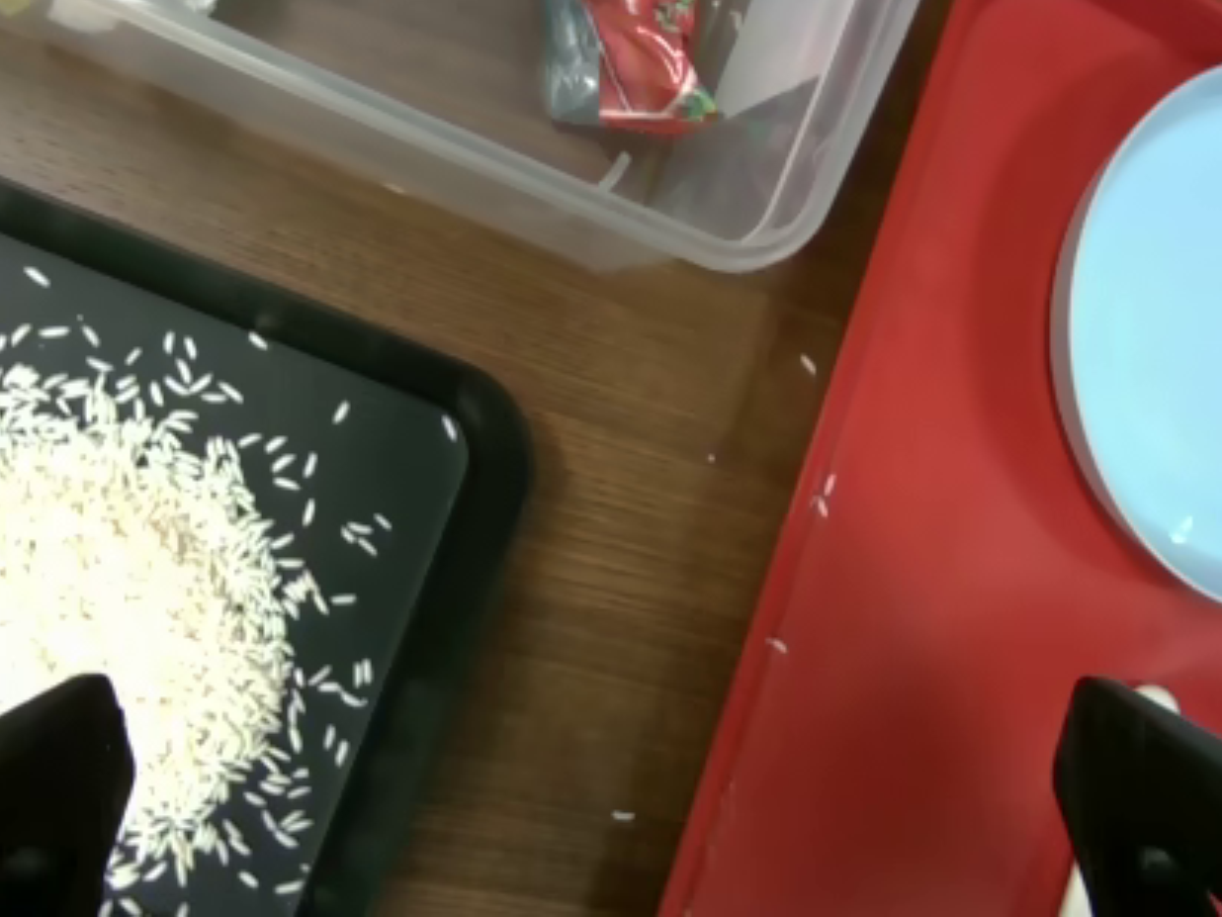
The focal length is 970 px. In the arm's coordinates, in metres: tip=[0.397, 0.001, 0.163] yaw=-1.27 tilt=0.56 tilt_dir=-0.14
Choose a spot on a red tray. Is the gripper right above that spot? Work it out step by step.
Red tray: pixel (965, 592)
Going straight down, the gripper lands at: (433, 535)
Offset right in the picture ≈ 0.166 m
Offset up in the picture ≈ -0.022 m
Picture right, in the arm's axes = (cos(yaw), sin(yaw)) = (cos(-1.27), sin(-1.27)) = (0.296, -0.955)
Picture up, in the arm's axes = (-sin(yaw), cos(yaw)) = (0.955, 0.296)
Move = offset right × picture right + offset up × picture up = 0.166 × (0.296, -0.955) + (-0.022) × (0.955, 0.296) = (0.028, -0.165) m
Goal = tip + move = (0.397, 0.001) + (0.028, -0.165) = (0.425, -0.164) m
Length of the move = √(0.028² + (-0.165)²) = 0.167 m
Lined up (within 0.02 m)? 0.167 ≥ 0.02, so no
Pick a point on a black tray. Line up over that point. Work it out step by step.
Black tray: pixel (458, 473)
Going straight down, the gripper lands at: (433, 535)
Offset right in the picture ≈ 0.006 m
Offset up in the picture ≈ 0.016 m
Picture right, in the arm's axes = (cos(yaw), sin(yaw)) = (cos(-1.27), sin(-1.27)) = (0.296, -0.955)
Picture up, in the arm's axes = (-sin(yaw), cos(yaw)) = (0.955, 0.296)
Move = offset right × picture right + offset up × picture up = 0.006 × (0.296, -0.955) + 0.016 × (0.955, 0.296) = (0.017, -0.001) m
Goal = tip + move = (0.397, 0.001) + (0.017, -0.001) = (0.414, 0.000) m
Length of the move = √(0.017² + (-0.001)²) = 0.017 m
Lined up before moving (within 0.02 m)? 0.017 < 0.02, so yes
